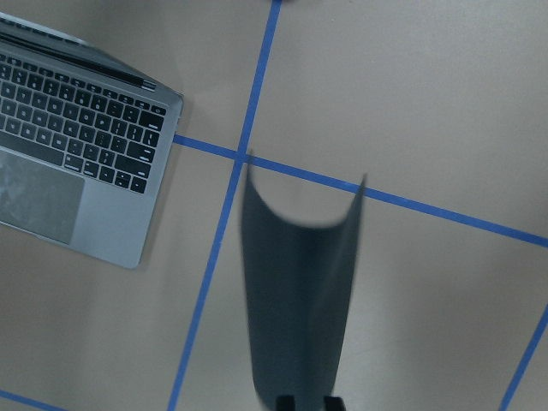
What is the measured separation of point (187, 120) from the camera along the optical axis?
0.439m

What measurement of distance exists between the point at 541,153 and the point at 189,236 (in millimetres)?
398

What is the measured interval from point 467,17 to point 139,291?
0.475 meters

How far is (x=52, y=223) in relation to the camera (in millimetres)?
467

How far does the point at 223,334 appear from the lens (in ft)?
1.591

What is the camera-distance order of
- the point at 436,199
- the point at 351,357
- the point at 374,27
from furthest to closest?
the point at 351,357 > the point at 436,199 > the point at 374,27

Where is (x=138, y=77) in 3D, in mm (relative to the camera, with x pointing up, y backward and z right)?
(137, -426, -147)

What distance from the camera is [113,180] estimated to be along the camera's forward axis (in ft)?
1.482

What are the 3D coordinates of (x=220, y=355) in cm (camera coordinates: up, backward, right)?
(-18.9, -49.1, -6.7)

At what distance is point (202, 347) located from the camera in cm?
49.1

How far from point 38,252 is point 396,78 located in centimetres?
46.3

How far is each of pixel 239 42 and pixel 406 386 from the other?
0.447 metres

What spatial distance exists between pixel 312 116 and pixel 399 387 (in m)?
0.344

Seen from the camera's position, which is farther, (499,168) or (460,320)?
(460,320)

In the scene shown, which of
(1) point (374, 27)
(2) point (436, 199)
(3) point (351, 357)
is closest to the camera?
(1) point (374, 27)

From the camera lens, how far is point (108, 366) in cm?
50.4

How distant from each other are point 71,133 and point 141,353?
0.919ft

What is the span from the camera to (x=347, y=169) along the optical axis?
43.8cm

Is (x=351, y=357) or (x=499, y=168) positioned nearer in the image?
(x=499, y=168)

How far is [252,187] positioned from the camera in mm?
448

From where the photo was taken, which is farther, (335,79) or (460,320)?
(460,320)

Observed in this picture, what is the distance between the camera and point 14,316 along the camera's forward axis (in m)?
0.499

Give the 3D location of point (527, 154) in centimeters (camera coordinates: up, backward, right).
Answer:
(5.3, -42.2, 27.1)
